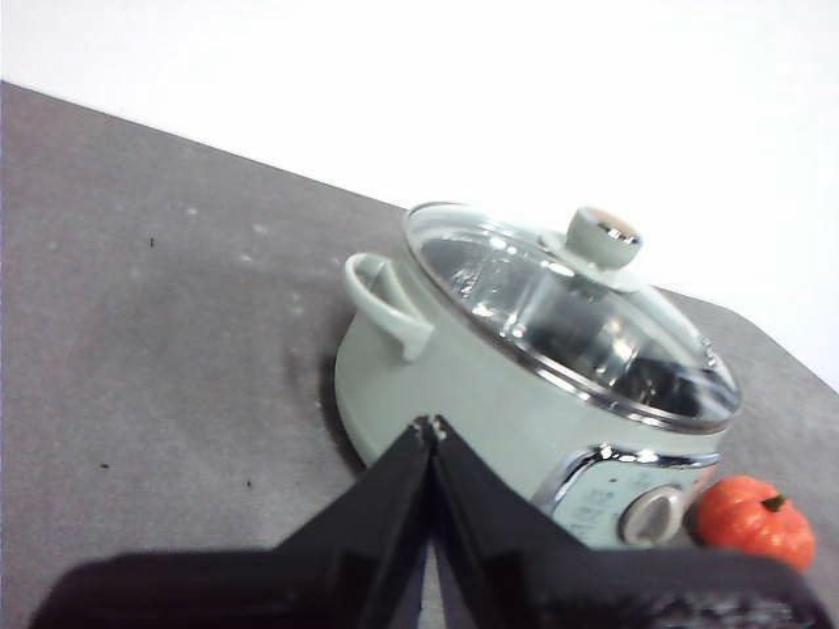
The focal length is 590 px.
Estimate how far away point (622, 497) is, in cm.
31.2
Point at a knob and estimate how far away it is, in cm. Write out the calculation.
Position in the image: (650, 520)
Endpoints: (621, 533), (682, 503)
Size in the image = √((682 - 621)² + (533 - 503)²) = 68 px
Real size ≈ 3.7 cm
Distance = focal length × real size / size in the image = 590 × 3.7 / 68 = 32.1 cm
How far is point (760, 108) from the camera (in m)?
0.932
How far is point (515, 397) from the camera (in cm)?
29.9
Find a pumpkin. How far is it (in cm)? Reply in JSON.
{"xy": [743, 514], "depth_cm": 45.0}
